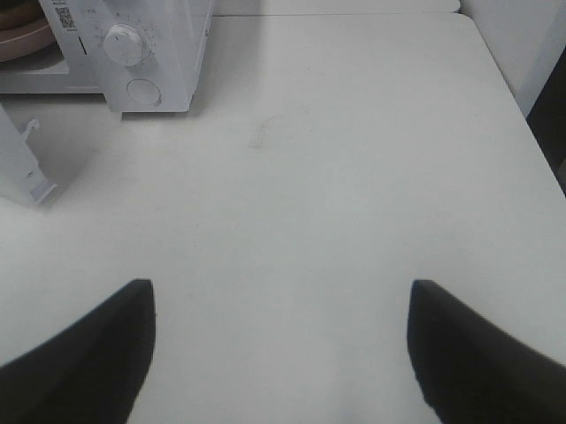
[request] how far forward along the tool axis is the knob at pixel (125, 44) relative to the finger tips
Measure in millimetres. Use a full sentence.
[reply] Only counting the approach direction, the knob at pixel (125, 44) is forward of the fingertip plane by 356mm.
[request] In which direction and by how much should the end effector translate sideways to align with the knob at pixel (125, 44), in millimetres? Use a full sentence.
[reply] Measured left/right from the fingertips, the knob at pixel (125, 44) sits 145mm to the left.
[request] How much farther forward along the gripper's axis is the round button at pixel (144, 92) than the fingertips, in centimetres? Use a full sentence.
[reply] Ignoring sideways offset, the round button at pixel (144, 92) is ahead of the fingertips along the approach axis by 40.5cm.
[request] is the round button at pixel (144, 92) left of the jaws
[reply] yes
